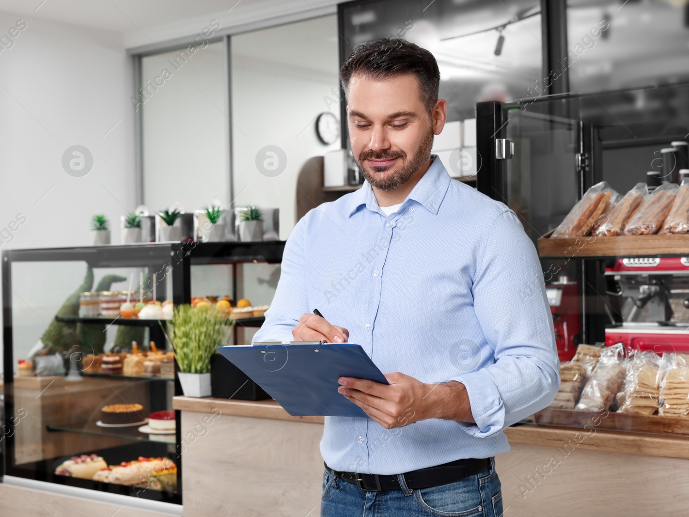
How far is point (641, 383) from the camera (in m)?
1.86
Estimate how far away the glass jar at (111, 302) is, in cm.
320.3
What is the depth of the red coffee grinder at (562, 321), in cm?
209.0
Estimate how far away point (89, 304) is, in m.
3.23
